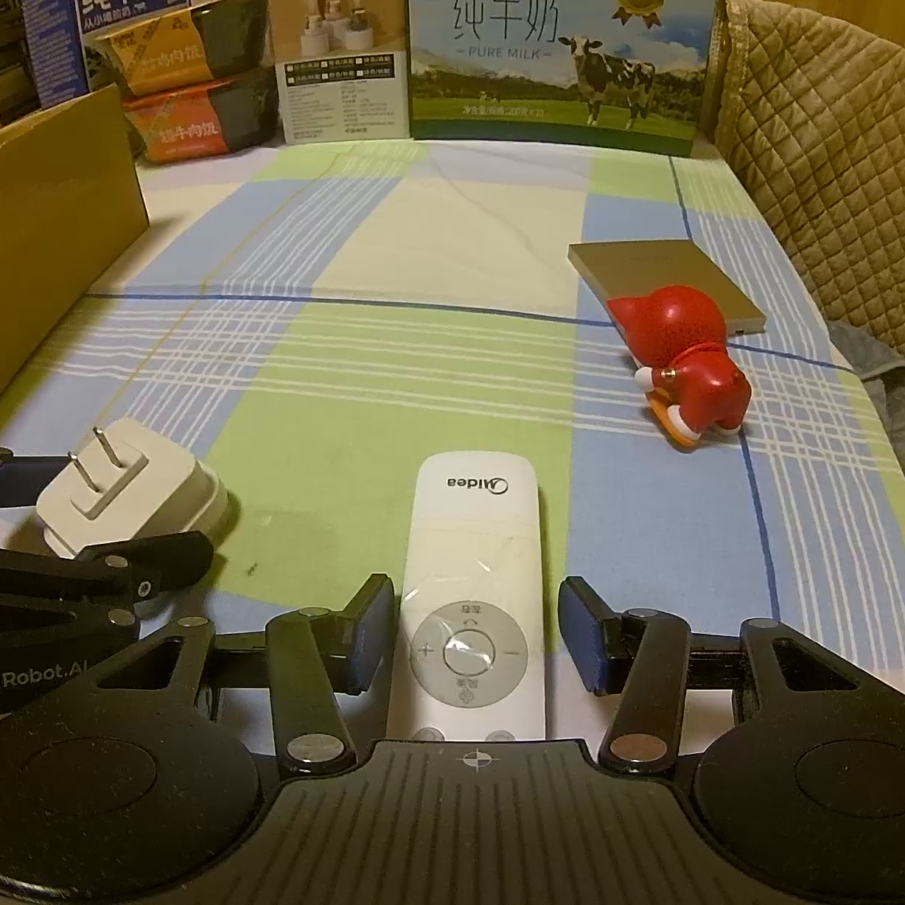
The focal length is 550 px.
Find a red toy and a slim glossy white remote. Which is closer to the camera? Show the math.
Red toy: at (676, 331), depth ≈ 21.3 cm
Slim glossy white remote: at (467, 676), depth ≈ 12.5 cm
Comparison: 12.5 < 21.3
Closer: slim glossy white remote
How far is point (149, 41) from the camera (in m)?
0.342
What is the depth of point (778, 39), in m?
0.396
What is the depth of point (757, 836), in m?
0.040
